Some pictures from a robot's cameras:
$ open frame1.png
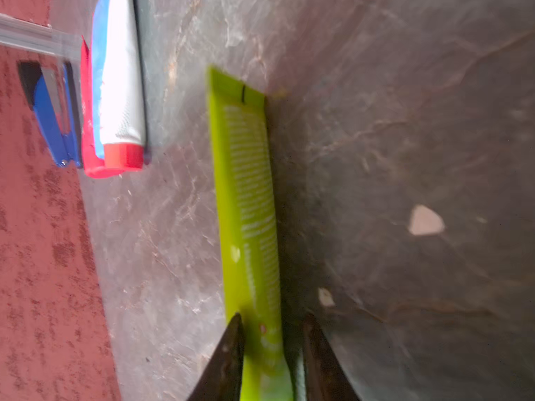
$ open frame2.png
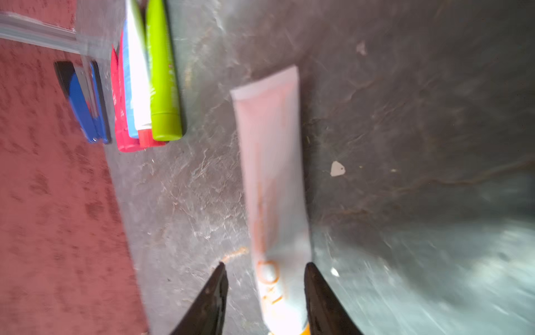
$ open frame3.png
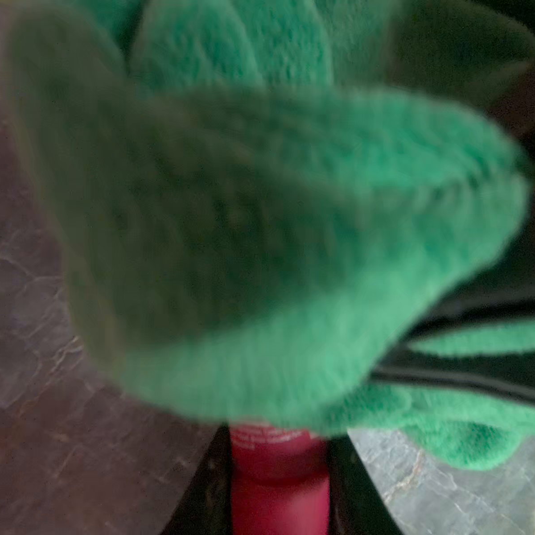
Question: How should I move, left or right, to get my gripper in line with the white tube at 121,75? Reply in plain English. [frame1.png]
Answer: Easy: left.

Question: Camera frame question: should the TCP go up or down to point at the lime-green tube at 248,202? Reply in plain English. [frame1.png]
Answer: Shift up, then it points at the lime-green tube at 248,202.

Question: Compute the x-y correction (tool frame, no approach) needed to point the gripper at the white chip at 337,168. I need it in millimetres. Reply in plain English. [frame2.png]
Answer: Approximately 42 millimetres to the right and 37 millimetres up.

